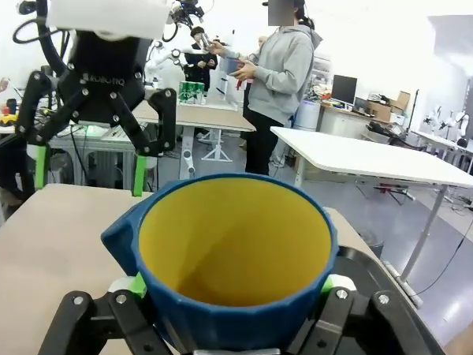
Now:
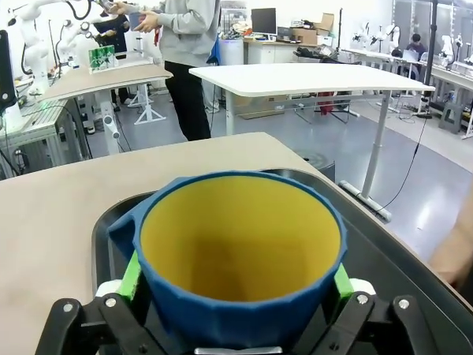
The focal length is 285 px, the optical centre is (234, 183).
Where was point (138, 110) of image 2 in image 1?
[207, 147]
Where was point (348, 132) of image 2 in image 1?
[401, 214]
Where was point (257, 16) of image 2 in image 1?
[338, 82]
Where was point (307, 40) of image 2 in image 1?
[381, 116]
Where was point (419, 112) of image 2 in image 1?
[472, 205]
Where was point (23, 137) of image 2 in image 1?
[101, 144]
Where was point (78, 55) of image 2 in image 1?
[163, 79]
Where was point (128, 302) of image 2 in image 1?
on the gripper
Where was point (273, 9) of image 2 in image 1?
[355, 80]
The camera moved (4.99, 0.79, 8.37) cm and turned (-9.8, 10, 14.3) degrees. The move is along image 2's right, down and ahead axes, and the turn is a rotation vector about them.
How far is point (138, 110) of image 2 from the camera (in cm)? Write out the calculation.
Match in image 1: (207, 147)
Lens distortion: too large to triangulate
Depth by eye ≈ 355.2 cm
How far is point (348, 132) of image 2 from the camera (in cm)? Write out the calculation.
Match in image 1: (401, 214)
Lens distortion: too large to triangulate
Depth by eye ≈ 293.6 cm
